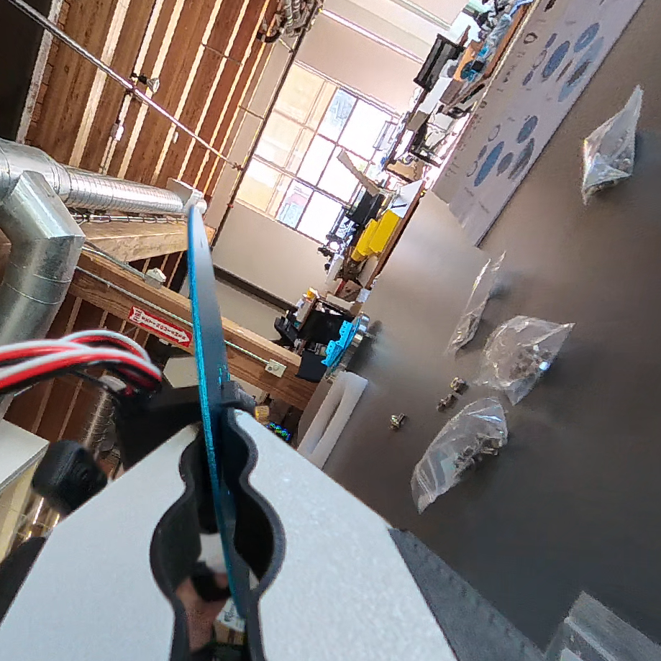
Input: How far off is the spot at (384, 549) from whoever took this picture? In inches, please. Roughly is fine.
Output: 4 in
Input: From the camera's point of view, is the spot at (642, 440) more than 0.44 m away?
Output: no
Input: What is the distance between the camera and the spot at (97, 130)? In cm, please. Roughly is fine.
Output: 512 cm
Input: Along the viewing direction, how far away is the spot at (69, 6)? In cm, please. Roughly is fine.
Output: 435 cm
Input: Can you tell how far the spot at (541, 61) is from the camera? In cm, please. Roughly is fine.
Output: 63 cm
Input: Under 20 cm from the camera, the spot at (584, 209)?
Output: no
